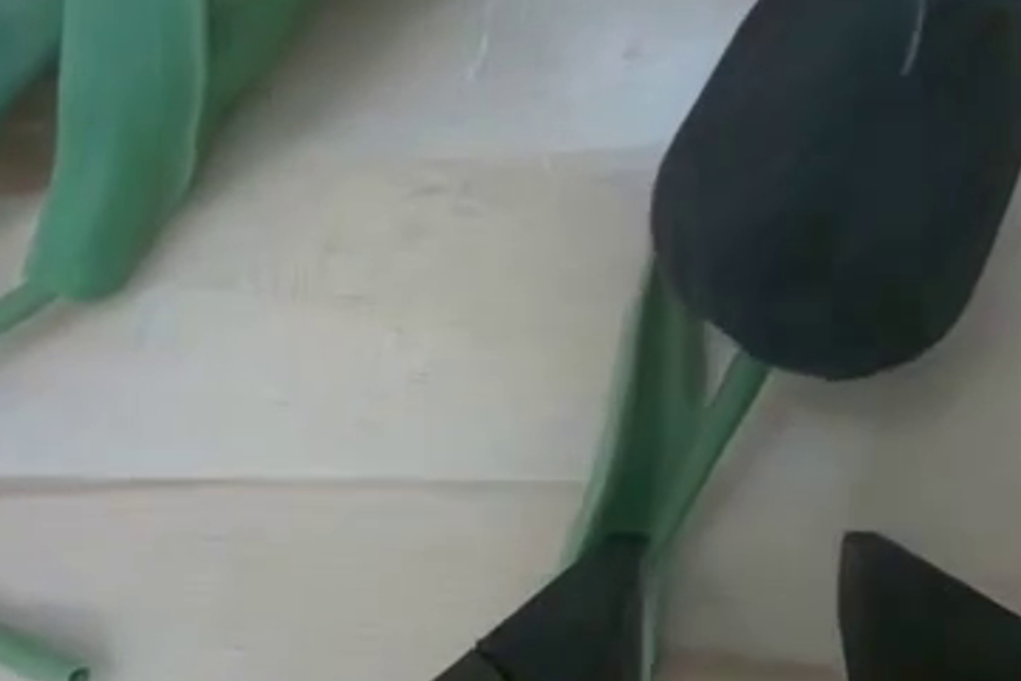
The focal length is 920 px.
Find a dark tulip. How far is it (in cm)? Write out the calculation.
Pixel: (869, 137)
Endpoints: (722, 59), (1008, 202)
Size in the image = √((1008 − 722)² + (202 − 59)²) = 320 px
Physical size ≈ 3.1 cm
Depth = focal length × physical size / size in the image = 920 × 3.1 / 320 = 8.9 cm
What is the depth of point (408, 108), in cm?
12.5
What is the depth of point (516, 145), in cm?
12.2
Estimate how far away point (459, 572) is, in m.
0.129
